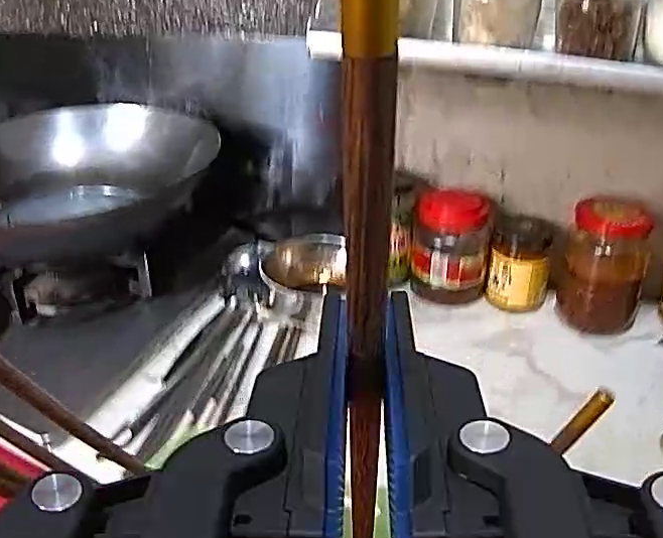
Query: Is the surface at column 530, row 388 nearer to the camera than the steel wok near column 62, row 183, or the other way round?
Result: The surface at column 530, row 388, by the look of it.
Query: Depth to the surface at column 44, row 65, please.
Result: It's about 31.7 inches away.
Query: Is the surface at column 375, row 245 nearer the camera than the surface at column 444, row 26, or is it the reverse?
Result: The surface at column 375, row 245 is closer to the camera.
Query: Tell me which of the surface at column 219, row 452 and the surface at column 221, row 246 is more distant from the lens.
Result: The surface at column 221, row 246 is the more distant one.
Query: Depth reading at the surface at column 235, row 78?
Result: 28.1 inches.
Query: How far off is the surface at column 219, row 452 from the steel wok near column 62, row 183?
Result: My estimate is 29.2 inches.
